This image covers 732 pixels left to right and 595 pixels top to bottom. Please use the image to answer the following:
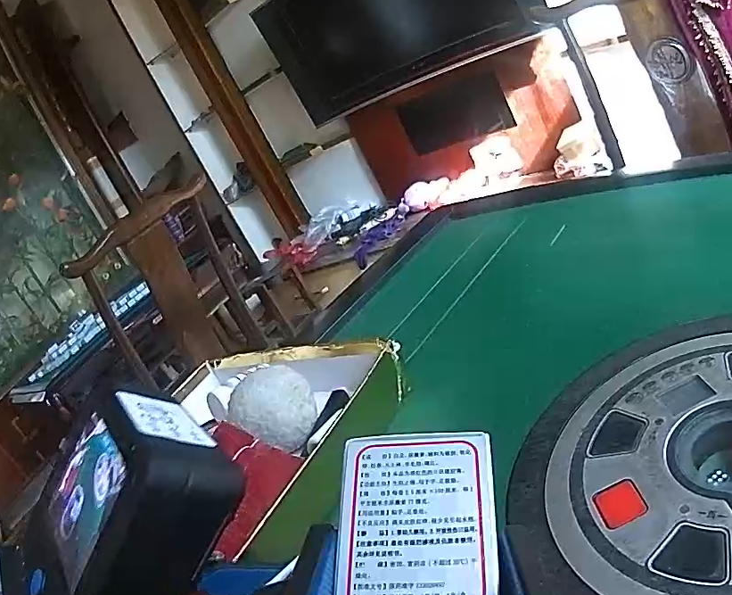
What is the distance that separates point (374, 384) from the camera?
0.37 meters

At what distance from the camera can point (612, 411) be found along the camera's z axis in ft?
0.91

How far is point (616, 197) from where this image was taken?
0.56 meters

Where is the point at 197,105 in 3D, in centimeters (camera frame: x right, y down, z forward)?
(-97.4, -113.1, 295.2)

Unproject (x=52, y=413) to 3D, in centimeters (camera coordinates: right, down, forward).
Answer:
(-100.3, 31.9, 151.3)

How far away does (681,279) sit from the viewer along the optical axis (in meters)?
0.36

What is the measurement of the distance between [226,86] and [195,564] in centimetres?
302.4

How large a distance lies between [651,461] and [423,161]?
2.44 metres

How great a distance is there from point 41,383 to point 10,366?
4.311 feet

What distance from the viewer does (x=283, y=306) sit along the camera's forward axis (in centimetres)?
274.0

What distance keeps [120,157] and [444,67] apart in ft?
7.38

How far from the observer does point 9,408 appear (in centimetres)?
247.7

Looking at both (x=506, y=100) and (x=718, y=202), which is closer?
(x=718, y=202)

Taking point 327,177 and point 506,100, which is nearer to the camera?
point 506,100

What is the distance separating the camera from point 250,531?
0.932ft

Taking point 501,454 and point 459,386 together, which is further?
point 459,386

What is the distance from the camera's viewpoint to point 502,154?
2.33 meters

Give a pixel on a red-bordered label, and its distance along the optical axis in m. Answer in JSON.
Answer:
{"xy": [417, 507], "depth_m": 0.114}
